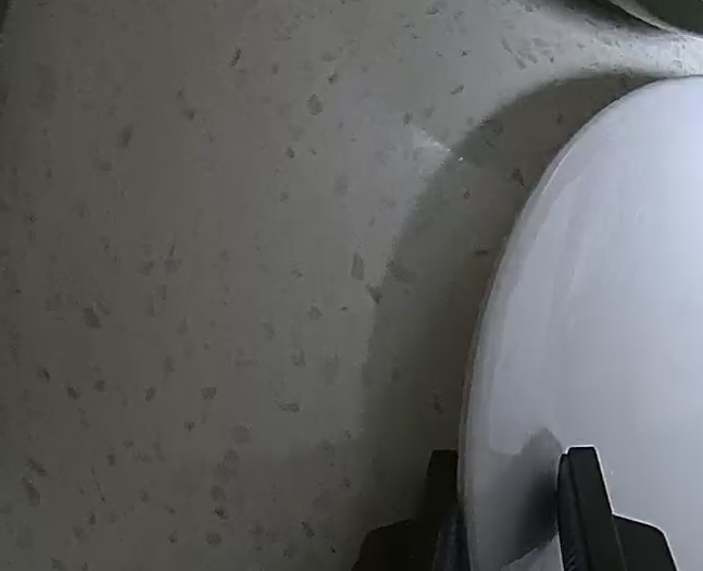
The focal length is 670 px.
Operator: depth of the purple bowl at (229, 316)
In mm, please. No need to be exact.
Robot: Not in frame.
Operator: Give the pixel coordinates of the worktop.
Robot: (185, 171)
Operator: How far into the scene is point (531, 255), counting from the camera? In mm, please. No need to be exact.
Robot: 135
